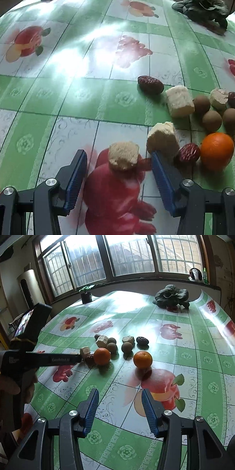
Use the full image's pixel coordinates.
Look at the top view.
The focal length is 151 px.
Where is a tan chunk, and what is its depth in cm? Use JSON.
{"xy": [123, 159], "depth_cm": 11.8}
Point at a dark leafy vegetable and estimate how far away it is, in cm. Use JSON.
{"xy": [203, 7], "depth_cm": 27.6}
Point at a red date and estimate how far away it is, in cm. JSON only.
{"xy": [187, 155], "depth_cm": 11.7}
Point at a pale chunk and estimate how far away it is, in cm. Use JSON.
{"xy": [163, 141], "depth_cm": 11.9}
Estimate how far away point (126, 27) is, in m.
0.256
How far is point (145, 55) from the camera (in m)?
0.208
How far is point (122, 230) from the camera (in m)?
0.098
